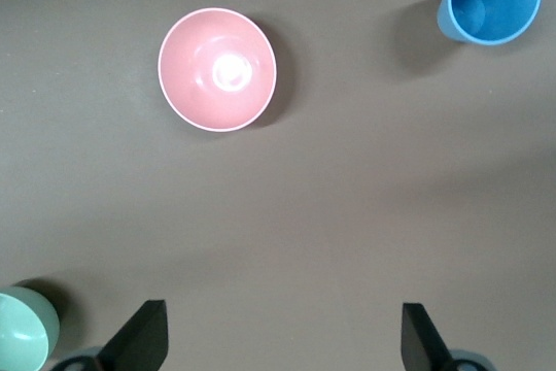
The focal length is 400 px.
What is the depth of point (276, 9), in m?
0.48
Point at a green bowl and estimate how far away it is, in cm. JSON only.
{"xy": [20, 319], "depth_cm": 57.5}
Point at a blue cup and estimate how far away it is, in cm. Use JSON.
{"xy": [491, 2], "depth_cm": 43.6}
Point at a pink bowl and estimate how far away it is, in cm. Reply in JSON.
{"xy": [216, 59], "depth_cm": 48.3}
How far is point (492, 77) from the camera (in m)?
0.48
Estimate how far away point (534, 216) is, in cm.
50.6
